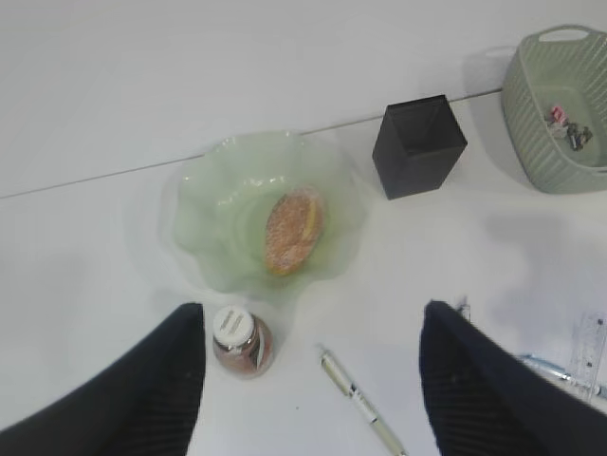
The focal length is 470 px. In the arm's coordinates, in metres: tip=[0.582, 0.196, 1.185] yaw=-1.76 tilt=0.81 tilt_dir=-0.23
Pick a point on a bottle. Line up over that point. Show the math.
Bottle: pixel (243, 346)
Spot straight below the gripper: (289, 412)
Gap right in the picture ≈ -0.042 m
Gap up in the picture ≈ 0.043 m
Picture right, in the arm's axes = (cos(yaw), sin(yaw)) = (cos(-1.76), sin(-1.76)) = (-0.188, -0.982)
Picture up, in the arm's axes = (-sin(yaw), cos(yaw)) = (0.982, -0.188)
Move = gap right · picture right + gap up · picture up = -0.042 · (-0.188, -0.982) + 0.043 · (0.982, -0.188) = (0.050, 0.033) m
Target = tip + move = (0.582, 0.196) + (0.050, 0.033) = (0.632, 0.229) m
Distance to move = √(0.050² + 0.033²) = 0.060 m
Lined up to begin with (within 0.02 m)? 0.060 ≥ 0.02, so no
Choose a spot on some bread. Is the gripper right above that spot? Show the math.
Bread: pixel (296, 220)
Spot straight below the gripper: (289, 412)
Gap right in the picture ≈ 0.002 m
Gap up in the picture ≈ 0.190 m
Picture right, in the arm's axes = (cos(yaw), sin(yaw)) = (cos(-1.76), sin(-1.76)) = (-0.188, -0.982)
Picture up, in the arm's axes = (-sin(yaw), cos(yaw)) = (0.982, -0.188)
Move = gap right · picture right + gap up · picture up = 0.002 · (-0.188, -0.982) + 0.190 · (0.982, -0.188) = (0.186, -0.038) m
Target = tip + move = (0.582, 0.196) + (0.186, -0.038) = (0.768, 0.158) m
Distance to move = √(0.186² + (-0.038)²) = 0.190 m
Lined up (within 0.02 m)? 0.190 ≥ 0.02, so no
